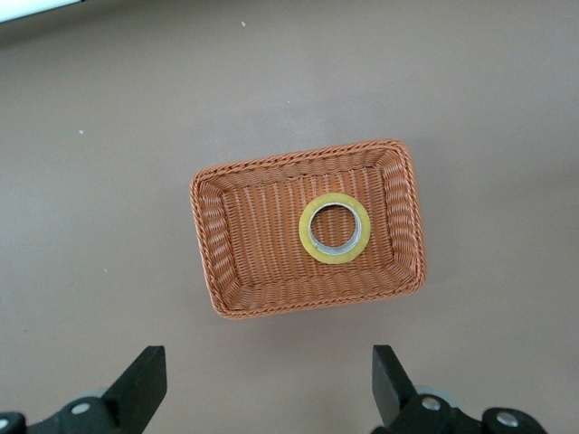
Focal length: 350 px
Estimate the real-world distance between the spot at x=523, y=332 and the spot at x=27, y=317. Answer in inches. 34.9
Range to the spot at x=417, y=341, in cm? 61.4
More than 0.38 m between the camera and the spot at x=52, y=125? yes
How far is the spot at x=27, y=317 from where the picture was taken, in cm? 63.4
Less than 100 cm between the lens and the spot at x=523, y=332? yes
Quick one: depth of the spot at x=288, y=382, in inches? 24.7
